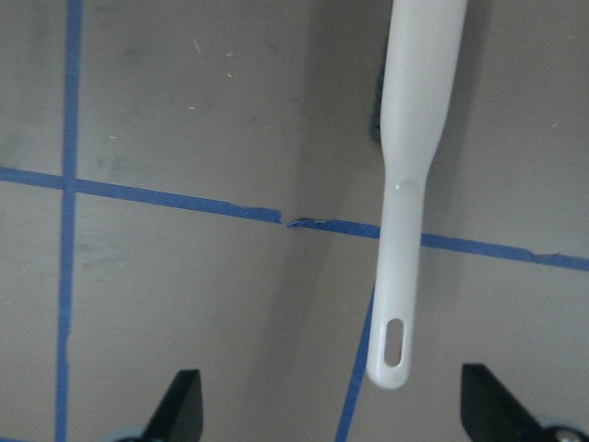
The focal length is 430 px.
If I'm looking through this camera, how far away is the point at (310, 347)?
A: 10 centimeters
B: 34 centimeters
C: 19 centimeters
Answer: B: 34 centimeters
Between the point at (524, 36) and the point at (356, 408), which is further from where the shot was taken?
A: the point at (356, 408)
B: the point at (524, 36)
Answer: A: the point at (356, 408)
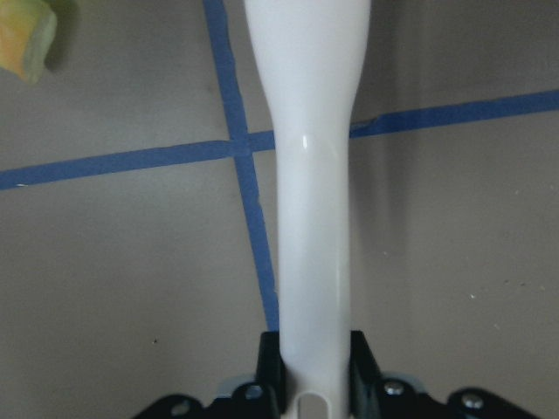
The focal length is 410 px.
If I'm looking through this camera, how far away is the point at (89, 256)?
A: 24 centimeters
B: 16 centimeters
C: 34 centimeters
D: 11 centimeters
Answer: A: 24 centimeters
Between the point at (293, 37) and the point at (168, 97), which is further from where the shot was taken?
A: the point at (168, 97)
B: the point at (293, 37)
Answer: A: the point at (168, 97)
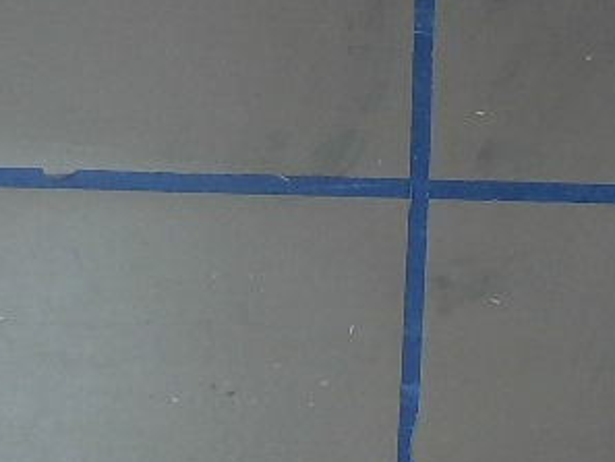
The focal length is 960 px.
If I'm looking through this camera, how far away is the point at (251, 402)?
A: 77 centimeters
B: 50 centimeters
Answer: B: 50 centimeters
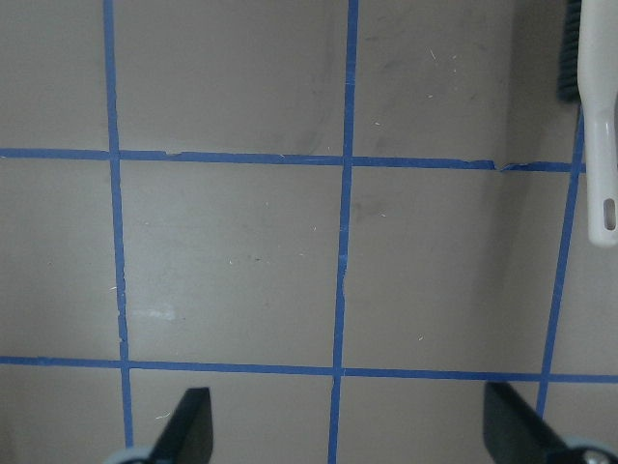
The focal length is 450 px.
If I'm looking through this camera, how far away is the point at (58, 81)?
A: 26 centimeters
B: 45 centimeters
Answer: B: 45 centimeters
